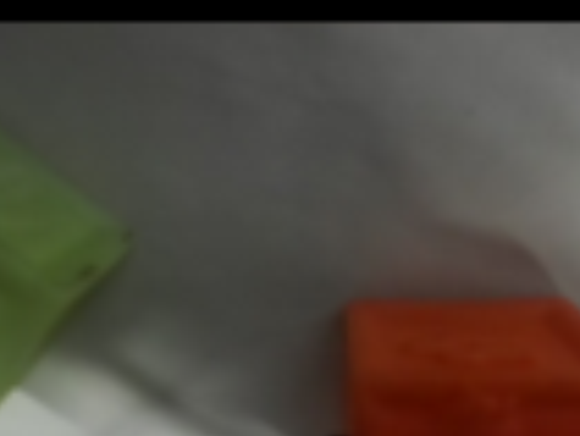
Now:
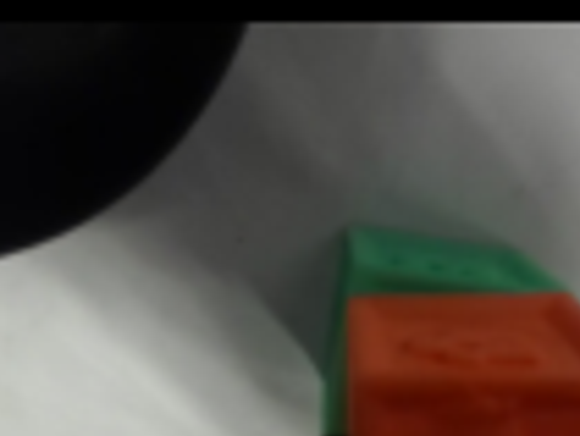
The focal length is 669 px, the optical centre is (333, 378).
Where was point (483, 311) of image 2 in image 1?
moved
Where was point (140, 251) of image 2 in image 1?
out of view
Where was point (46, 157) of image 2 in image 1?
out of view
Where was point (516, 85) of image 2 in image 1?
out of view
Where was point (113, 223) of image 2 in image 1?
out of view
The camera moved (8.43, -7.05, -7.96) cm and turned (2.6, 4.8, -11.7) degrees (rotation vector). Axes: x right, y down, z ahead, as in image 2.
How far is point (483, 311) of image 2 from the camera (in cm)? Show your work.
In image 1: it moved, so can't triangulate
Estimated depth ≈ 14.7 cm
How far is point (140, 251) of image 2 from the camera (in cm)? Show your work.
In image 1: out of view, so can't triangulate
Estimated depth ≈ 21.0 cm
